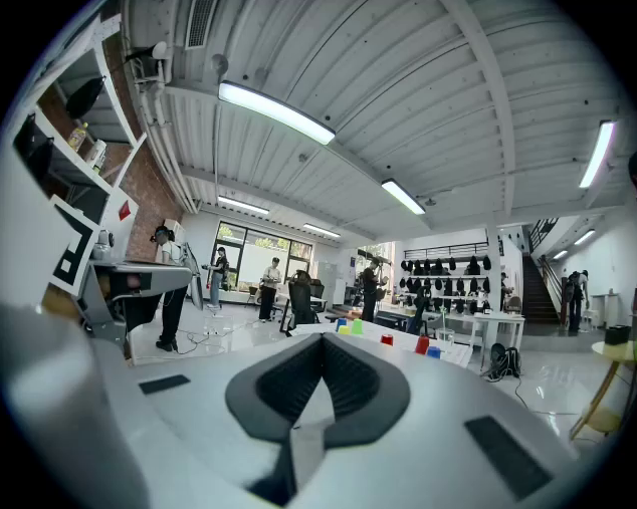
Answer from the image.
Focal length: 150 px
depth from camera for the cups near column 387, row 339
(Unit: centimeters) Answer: Approximately 54.3 centimeters.
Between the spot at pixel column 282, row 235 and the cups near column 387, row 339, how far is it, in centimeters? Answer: Around 501.8 centimeters, point to point.
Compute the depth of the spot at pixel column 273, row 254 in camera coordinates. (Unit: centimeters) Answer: 510.3 centimeters or so.
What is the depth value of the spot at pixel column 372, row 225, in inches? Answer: It's 166.0 inches away.
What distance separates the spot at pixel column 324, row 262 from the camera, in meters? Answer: Approximately 5.476 meters.
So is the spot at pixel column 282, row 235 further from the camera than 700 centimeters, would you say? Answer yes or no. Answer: No
